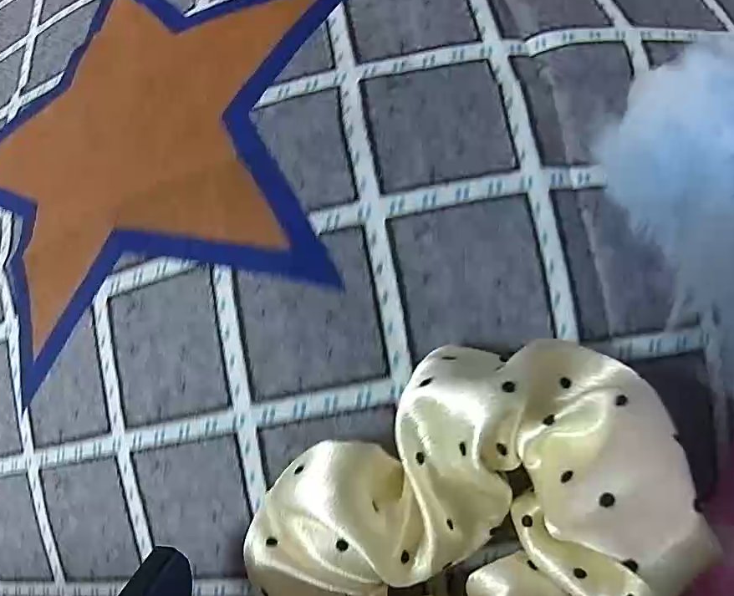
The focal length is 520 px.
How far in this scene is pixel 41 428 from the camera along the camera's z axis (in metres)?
0.13

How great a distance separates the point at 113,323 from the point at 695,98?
144 millimetres

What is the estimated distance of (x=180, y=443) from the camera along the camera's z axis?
0.12 meters

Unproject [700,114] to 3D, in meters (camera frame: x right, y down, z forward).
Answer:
(0.058, -0.036, 0.074)

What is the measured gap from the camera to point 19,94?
0.15 metres

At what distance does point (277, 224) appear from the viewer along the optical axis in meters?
0.12

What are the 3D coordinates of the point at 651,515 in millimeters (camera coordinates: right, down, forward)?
(44, 31, 65)

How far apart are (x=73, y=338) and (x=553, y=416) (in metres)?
0.12

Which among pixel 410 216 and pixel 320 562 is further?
pixel 410 216

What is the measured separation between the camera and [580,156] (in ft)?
0.38

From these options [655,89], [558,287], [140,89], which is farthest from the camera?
[140,89]

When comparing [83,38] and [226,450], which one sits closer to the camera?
[226,450]

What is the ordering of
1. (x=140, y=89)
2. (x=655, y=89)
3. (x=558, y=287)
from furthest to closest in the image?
(x=140, y=89), (x=558, y=287), (x=655, y=89)

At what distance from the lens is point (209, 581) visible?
11.3 centimetres

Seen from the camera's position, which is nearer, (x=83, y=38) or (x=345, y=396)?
(x=345, y=396)

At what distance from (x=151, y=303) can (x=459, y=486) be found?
0.295ft

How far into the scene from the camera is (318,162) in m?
0.12

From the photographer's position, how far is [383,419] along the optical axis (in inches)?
4.45

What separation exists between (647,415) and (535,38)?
0.10 metres

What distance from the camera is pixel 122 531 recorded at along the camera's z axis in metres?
0.12

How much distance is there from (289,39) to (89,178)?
0.07 m

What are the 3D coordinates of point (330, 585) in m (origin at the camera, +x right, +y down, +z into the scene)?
(-0.007, 0.053, 0.085)

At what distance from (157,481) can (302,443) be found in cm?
4.2
